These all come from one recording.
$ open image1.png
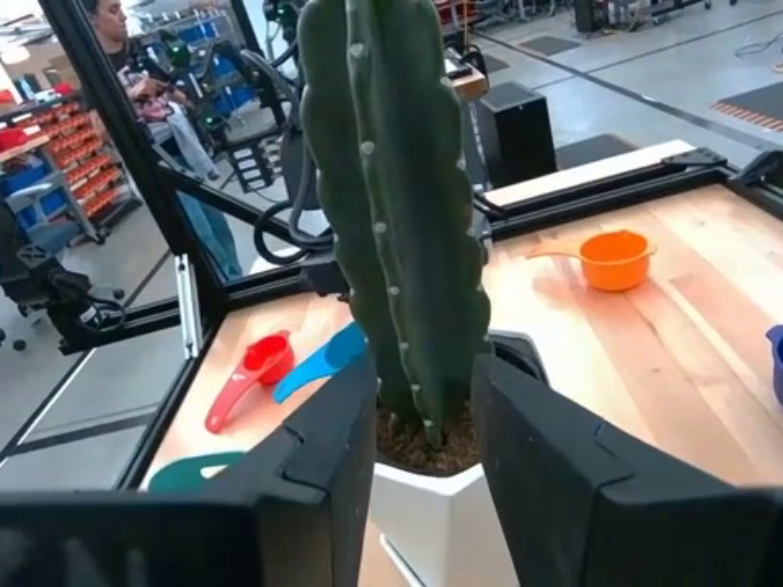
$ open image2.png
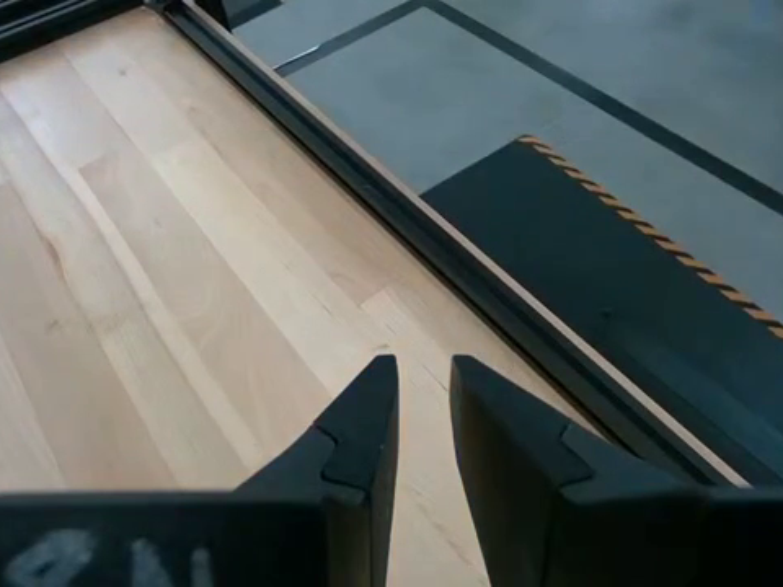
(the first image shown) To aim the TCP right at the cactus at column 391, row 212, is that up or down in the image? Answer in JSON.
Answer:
{"value": "up"}
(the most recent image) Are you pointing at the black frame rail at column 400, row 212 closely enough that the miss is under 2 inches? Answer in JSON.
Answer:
{"value": true}
